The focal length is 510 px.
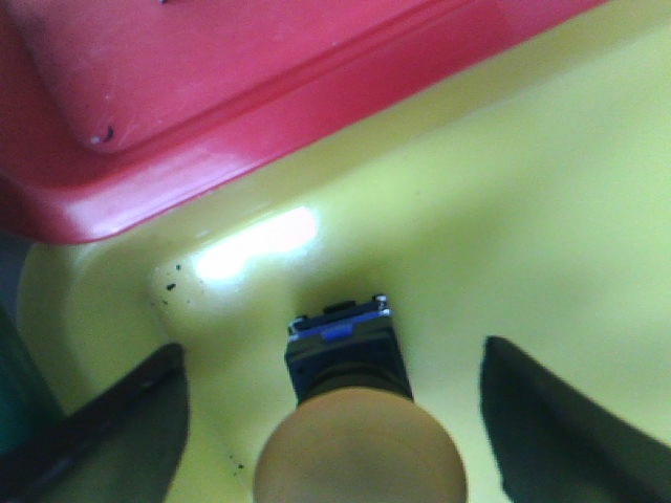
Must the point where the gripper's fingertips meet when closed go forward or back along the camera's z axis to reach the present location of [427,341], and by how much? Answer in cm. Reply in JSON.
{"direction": "forward", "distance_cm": 5.1}

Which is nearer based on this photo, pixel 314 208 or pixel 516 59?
pixel 516 59

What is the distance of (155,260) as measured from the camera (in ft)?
0.514

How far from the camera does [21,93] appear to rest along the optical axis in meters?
0.144

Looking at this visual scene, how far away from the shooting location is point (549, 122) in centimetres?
15.9

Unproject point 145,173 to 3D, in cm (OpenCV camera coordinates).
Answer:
(-4.8, -1.7, 13.3)

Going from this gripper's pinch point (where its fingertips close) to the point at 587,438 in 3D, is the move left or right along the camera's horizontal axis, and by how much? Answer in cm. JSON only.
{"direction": "right", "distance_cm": 3.4}

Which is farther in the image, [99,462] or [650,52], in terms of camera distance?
[650,52]

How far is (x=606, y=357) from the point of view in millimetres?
167

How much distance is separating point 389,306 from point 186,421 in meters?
0.074

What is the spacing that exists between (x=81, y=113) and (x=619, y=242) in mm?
171

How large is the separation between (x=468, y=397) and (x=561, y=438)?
9.2 centimetres

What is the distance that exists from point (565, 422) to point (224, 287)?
0.367ft

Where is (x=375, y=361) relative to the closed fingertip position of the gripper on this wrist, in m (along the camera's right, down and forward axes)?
(0.008, 0.000, 0.018)

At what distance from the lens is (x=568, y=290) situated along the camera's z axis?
0.165 meters

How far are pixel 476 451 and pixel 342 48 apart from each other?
136mm

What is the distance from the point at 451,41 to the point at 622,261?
9.0cm

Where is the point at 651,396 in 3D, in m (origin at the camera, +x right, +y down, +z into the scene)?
(0.103, 0.051, 0.168)

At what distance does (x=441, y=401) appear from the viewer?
6.72 inches

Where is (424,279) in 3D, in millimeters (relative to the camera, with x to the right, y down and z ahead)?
(29, 13, 166)

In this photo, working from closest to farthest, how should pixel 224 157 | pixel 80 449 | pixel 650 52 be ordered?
pixel 80 449
pixel 224 157
pixel 650 52

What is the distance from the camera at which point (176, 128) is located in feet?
0.515

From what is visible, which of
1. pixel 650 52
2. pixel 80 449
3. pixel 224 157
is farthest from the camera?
pixel 650 52

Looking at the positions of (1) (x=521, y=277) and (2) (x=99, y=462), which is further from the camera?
(1) (x=521, y=277)

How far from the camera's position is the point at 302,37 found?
0.520 ft

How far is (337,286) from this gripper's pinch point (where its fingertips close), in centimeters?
5.2

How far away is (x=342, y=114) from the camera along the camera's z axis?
5.13 inches
